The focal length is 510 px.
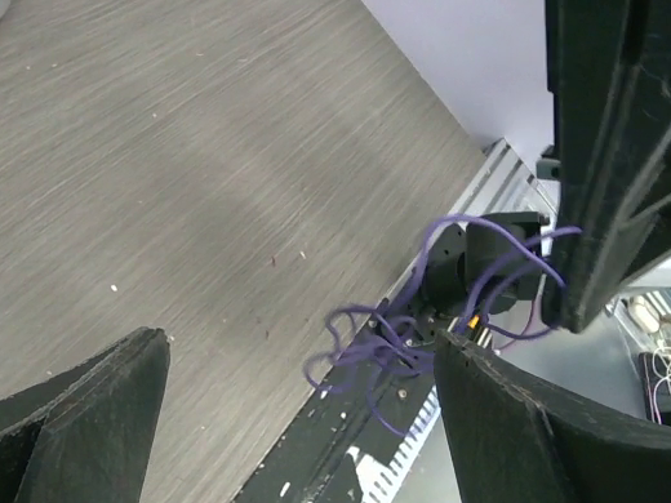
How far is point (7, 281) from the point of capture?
1.178 ft

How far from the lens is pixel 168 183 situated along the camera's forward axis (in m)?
0.456

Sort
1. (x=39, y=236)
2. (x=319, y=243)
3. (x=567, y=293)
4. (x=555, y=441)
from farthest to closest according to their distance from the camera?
1. (x=319, y=243)
2. (x=39, y=236)
3. (x=567, y=293)
4. (x=555, y=441)

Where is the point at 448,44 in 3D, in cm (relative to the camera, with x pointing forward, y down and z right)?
(70.6, -28.0, 15.2)

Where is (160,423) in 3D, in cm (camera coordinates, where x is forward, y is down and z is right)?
(38.5, 13.6, -13.8)

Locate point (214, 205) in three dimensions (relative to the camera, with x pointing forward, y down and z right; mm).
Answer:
(475, -43, -114)

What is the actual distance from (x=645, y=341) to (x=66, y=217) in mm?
822

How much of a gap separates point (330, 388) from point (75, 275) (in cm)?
24.7

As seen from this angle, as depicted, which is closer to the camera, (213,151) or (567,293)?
(567,293)

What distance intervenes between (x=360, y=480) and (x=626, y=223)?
1.229 ft

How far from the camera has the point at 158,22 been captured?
507 mm

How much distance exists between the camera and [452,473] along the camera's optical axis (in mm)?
523

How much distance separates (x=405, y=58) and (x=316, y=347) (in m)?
0.438

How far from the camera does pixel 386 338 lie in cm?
52.7

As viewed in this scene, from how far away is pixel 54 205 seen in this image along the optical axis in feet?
1.298

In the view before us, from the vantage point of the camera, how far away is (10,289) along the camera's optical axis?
1.177ft

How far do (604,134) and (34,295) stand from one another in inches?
14.82

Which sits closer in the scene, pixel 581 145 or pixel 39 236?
pixel 581 145

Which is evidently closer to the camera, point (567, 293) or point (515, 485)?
point (515, 485)

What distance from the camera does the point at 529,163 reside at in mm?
781

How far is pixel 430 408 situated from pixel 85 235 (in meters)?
0.376

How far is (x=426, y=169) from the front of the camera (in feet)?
2.161

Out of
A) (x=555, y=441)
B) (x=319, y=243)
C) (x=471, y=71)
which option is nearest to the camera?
(x=555, y=441)
